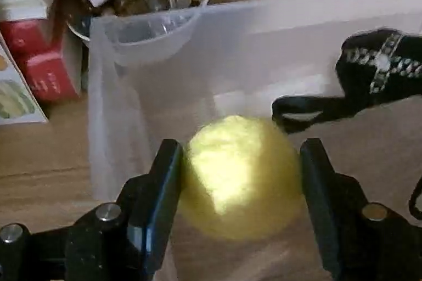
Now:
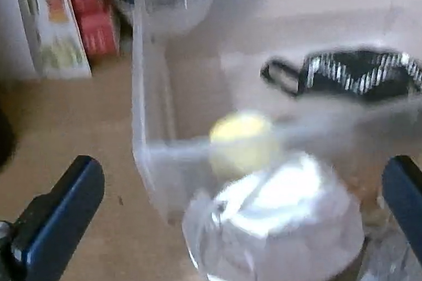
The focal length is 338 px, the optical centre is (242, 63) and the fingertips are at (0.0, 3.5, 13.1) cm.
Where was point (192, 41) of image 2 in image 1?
[175, 74]
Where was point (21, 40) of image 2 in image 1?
out of view
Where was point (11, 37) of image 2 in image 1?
out of view
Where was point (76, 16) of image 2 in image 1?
[14, 57]
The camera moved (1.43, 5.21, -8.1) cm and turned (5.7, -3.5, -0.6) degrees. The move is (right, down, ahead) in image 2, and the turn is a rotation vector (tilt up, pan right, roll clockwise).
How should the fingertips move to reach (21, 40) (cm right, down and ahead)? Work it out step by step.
Same point in image 1: out of view, so can't triangulate
Depth by eye ~ 23.7 cm
Right of the camera ~ -18.4 cm
Down from the camera ~ -1.9 cm
Offset = (right, down, depth) - fingertips = (-18.4, -1.9, 23.7) - (0.0, 3.5, 13.1) = (-18.4, -5.4, 10.6) cm
Between the fingers? no
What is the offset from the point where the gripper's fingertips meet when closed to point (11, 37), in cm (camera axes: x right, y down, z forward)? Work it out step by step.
Same point in image 1: out of view, so can't triangulate
Depth by eye ~ 23.1 cm
Right of the camera ~ -19.1 cm
Down from the camera ~ -2.2 cm
Offset = (right, down, depth) - fingertips = (-19.1, -2.2, 23.1) - (0.0, 3.5, 13.1) = (-19.1, -5.7, 10.0) cm
Between the fingers? no
